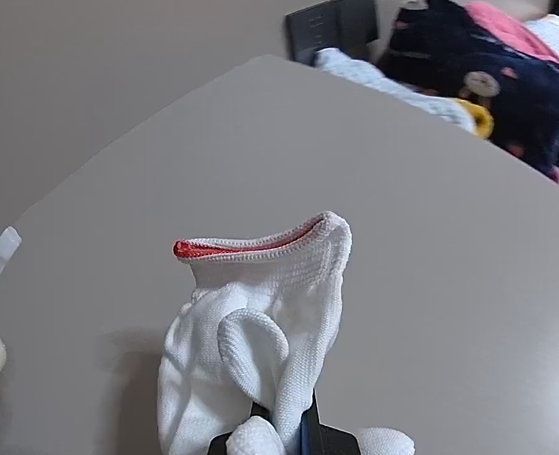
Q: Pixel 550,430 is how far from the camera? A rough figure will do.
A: roughly 14 centimetres
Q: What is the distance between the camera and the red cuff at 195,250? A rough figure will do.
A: roughly 15 centimetres
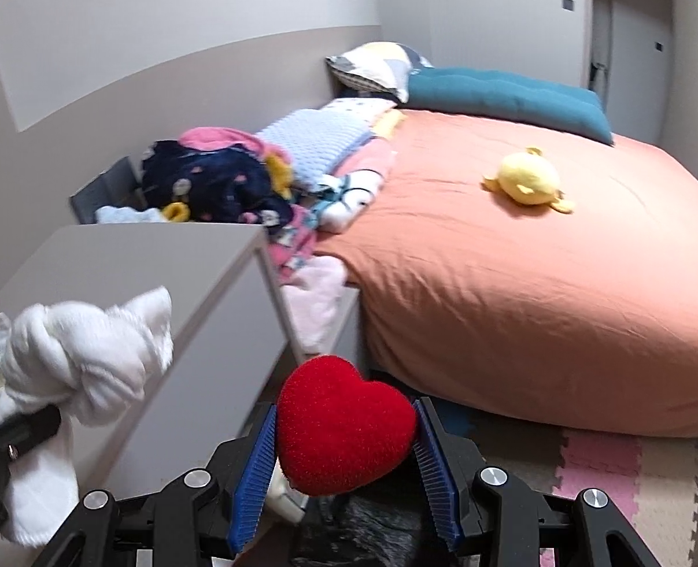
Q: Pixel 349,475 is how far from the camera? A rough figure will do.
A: roughly 10 centimetres
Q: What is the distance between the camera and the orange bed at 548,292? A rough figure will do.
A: roughly 66 centimetres
